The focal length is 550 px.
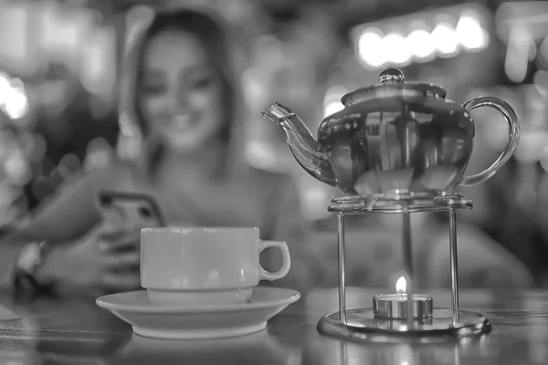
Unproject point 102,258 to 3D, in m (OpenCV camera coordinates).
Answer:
(-0.49, 0.22, 1.58)

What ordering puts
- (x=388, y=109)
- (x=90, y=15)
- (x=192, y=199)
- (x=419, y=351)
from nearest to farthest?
(x=419, y=351) < (x=388, y=109) < (x=192, y=199) < (x=90, y=15)

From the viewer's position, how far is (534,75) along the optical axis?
7.88ft

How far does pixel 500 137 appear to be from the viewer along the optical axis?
2.34 metres

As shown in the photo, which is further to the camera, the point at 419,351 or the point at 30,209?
the point at 30,209

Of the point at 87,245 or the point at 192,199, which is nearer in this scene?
the point at 87,245

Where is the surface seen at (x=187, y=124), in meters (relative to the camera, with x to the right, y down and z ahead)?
(-0.31, -0.21, 1.99)

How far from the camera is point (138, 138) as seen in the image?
7.21ft

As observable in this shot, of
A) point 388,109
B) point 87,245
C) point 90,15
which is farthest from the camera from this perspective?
point 90,15

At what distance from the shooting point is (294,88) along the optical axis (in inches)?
90.3

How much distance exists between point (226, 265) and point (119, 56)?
2.16 metres

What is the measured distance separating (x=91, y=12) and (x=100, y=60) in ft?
0.77

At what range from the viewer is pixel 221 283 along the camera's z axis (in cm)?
40

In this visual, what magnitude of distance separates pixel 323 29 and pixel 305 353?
86.8 inches

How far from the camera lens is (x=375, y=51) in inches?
95.4

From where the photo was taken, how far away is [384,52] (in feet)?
7.99

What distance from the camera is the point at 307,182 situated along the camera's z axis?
2166 mm

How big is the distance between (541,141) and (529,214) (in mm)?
319

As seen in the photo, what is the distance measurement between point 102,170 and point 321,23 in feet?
3.72

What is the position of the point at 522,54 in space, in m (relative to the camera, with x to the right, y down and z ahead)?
(1.10, -0.57, 2.43)

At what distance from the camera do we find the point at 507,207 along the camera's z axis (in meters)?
2.29

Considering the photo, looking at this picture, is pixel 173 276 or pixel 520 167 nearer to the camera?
pixel 173 276

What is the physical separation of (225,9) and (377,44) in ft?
2.28
